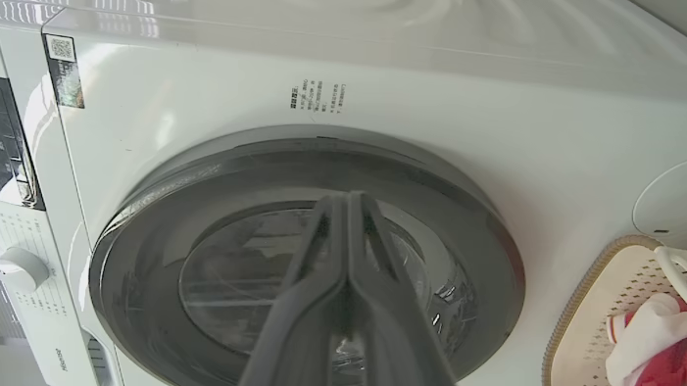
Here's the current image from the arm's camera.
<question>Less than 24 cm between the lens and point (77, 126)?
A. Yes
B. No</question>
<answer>B.</answer>
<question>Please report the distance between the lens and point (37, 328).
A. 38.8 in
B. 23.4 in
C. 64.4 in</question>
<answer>B.</answer>
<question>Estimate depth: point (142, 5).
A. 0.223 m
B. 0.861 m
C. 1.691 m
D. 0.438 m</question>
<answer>D.</answer>
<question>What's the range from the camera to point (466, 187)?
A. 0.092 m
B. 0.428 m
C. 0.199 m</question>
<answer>B.</answer>
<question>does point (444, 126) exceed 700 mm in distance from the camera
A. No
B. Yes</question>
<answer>A.</answer>
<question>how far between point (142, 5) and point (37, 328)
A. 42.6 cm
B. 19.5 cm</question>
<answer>A.</answer>
